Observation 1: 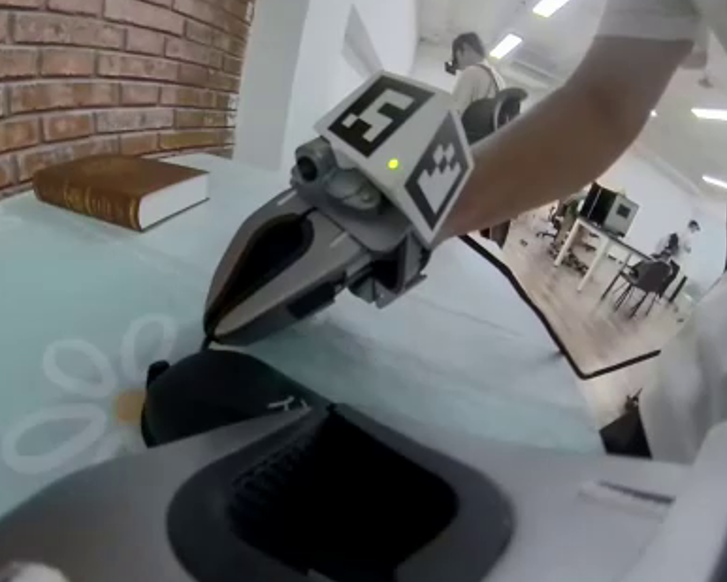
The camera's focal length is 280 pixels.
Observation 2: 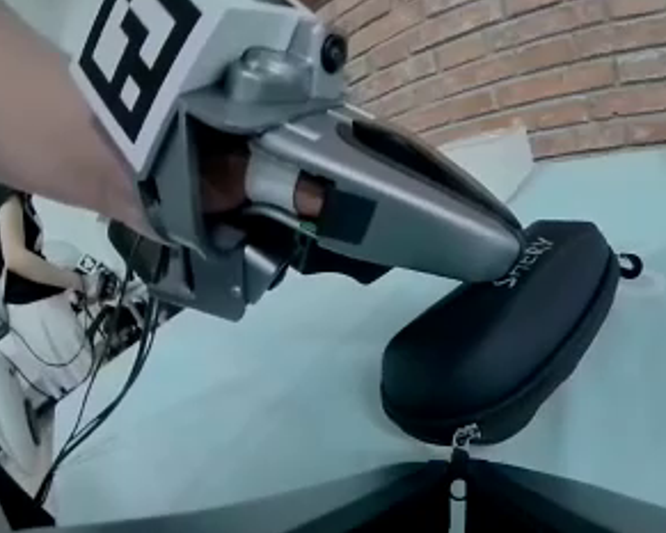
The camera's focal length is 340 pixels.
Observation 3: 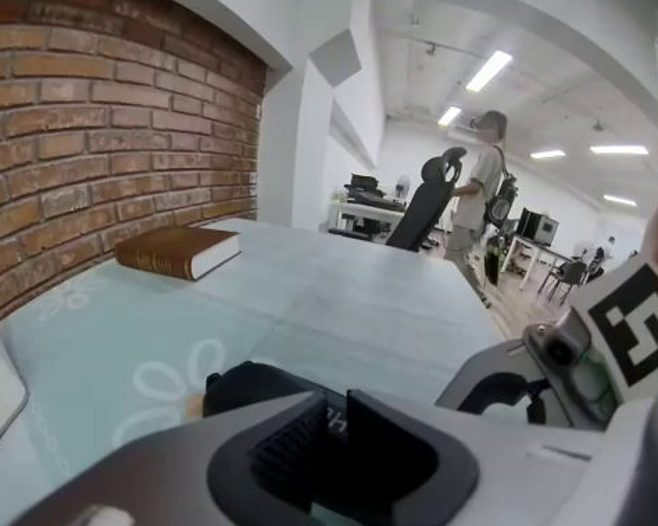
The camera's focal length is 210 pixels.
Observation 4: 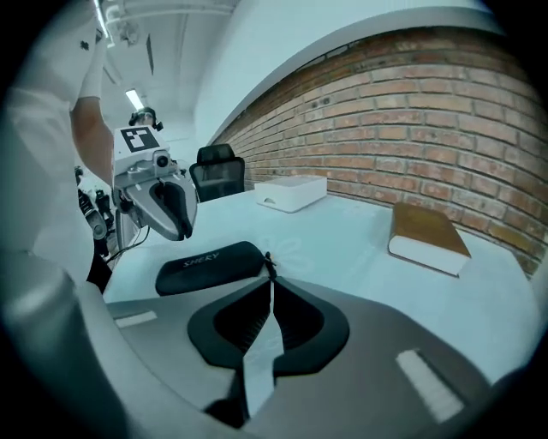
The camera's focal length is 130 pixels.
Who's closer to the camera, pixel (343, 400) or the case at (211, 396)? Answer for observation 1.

The case at (211, 396).

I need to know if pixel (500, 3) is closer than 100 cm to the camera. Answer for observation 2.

Yes.

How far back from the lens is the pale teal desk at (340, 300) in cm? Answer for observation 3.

32.8 cm.

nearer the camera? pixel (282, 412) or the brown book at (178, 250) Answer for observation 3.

Pixel (282, 412).

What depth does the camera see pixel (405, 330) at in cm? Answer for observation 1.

28.2 cm.

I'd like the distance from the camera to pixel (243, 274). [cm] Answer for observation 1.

17.6 cm.

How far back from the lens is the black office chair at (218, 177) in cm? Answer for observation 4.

112.2 cm.

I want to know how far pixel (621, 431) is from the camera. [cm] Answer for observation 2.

9.8 cm.

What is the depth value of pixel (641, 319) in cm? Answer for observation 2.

14.0 cm.

